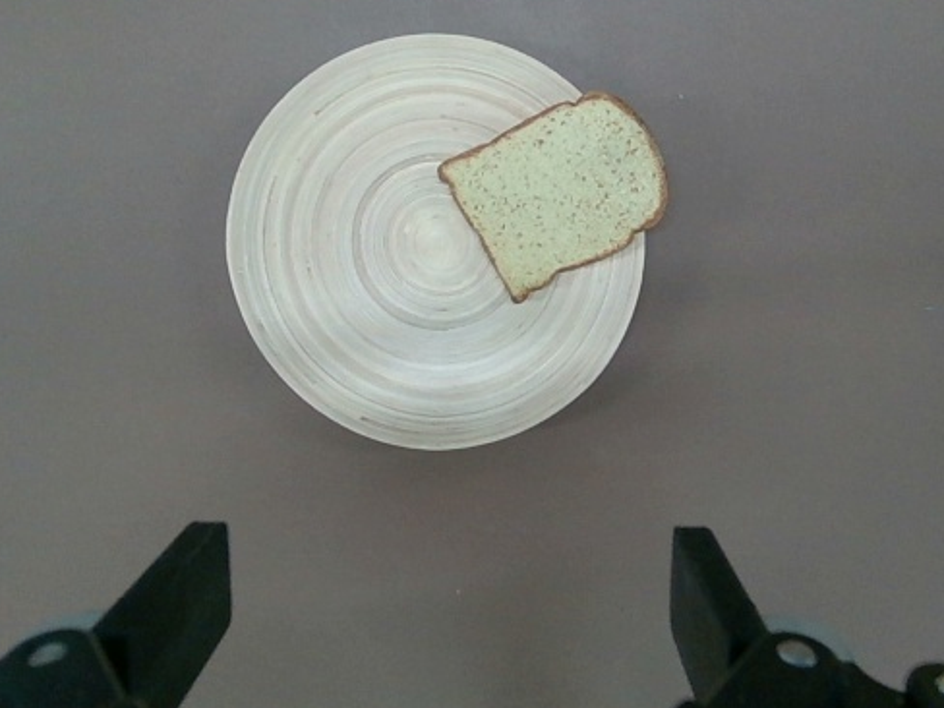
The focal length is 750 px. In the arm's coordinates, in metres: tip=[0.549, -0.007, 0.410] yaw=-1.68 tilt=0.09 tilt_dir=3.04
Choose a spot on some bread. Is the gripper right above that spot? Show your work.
Bread: pixel (558, 194)
Going straight down, the gripper lands at: (486, 251)
Error right in the picture ≈ 0.051 m
Error up in the picture ≈ 0.042 m
Picture right, in the arm's axes = (cos(yaw), sin(yaw)) = (cos(-1.68), sin(-1.68)) = (-0.109, -0.994)
Picture up, in the arm's axes = (-sin(yaw), cos(yaw)) = (0.994, -0.109)
Move = error right × picture right + error up × picture up = 0.051 × (-0.109, -0.994) + 0.042 × (0.994, -0.109) = (0.036, -0.055) m
New position = tip + move = (0.549, -0.007) + (0.036, -0.055) = (0.585, -0.062) m
Length of the move = √(0.036² + (-0.055)²) = 0.066 m
Lined up (within 0.02 m)? 0.066 ≥ 0.02, so no
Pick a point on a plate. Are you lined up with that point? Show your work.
Plate: pixel (362, 296)
Going straight down, the gripper lands at: (486, 251)
Error right in the picture ≈ -0.095 m
Error up in the picture ≈ -0.036 m
Picture right, in the arm's axes = (cos(yaw), sin(yaw)) = (cos(-1.68), sin(-1.68)) = (-0.109, -0.994)
Picture up, in the arm's axes = (-sin(yaw), cos(yaw)) = (0.994, -0.109)
Move = error right × picture right + error up × picture up = -0.095 × (-0.109, -0.994) + (-0.036) × (0.994, -0.109) = (-0.025, 0.098) m
New position = tip + move = (0.549, -0.007) + (-0.025, 0.098) = (0.524, 0.091) m
Length of the move = √((-0.025)² + 0.098²) = 0.101 m
Lined up (within 0.02 m)? 0.101 ≥ 0.02, so no
